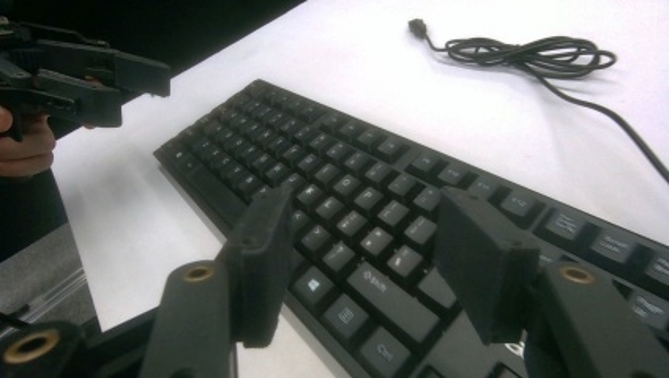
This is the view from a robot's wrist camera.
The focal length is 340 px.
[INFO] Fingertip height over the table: 8.5cm
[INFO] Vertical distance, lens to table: 17.0cm
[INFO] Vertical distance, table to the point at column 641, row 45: 0.0cm
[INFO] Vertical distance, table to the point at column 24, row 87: 11.8cm
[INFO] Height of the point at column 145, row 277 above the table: 0.0cm
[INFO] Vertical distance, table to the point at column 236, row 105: 2.0cm
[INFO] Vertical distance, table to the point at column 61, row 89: 11.1cm
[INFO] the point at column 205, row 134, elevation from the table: 1.8cm
